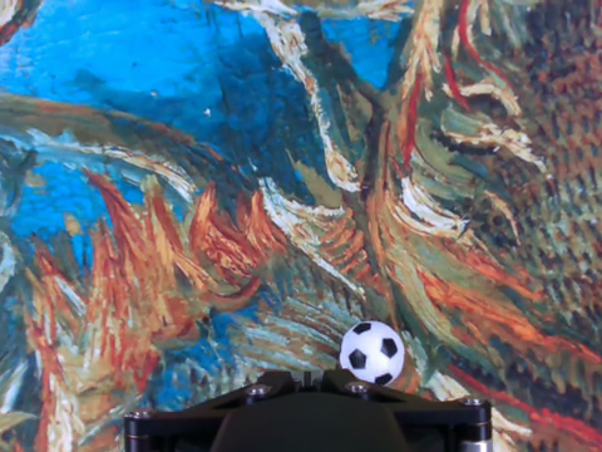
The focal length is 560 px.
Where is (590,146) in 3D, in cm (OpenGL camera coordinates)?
(16.2, 4.5, -31.7)

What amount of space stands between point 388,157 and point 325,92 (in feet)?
0.176

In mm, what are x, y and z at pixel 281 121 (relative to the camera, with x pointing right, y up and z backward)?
(-11, 62, -337)

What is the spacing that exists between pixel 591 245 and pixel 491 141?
80mm

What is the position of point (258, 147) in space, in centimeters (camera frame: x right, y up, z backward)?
(-2.5, 4.7, -33.7)

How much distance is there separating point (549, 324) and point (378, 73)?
17.3cm

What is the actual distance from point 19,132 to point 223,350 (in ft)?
0.601

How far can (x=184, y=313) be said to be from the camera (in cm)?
33.4

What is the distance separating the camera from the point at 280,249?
1.089ft

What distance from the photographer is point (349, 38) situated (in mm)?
336

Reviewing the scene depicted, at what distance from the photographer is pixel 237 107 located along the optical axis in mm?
340

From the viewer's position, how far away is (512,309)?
0.315 metres

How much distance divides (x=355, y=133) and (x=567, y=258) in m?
0.138

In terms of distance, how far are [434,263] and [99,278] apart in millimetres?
198

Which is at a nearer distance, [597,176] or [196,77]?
[597,176]

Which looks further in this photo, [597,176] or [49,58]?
[49,58]

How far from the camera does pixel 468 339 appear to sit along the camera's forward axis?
31.7 centimetres

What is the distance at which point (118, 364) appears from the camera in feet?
1.105

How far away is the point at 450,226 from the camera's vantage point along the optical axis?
322 mm

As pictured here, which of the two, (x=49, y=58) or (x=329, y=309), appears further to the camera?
(x=49, y=58)

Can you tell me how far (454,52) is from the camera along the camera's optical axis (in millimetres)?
329
